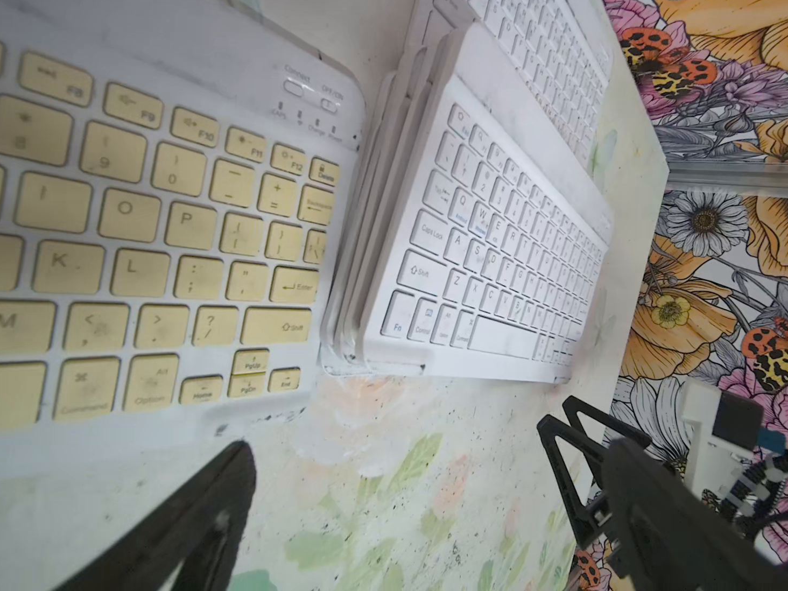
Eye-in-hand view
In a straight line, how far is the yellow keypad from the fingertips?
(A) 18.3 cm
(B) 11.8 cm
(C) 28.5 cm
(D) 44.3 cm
B

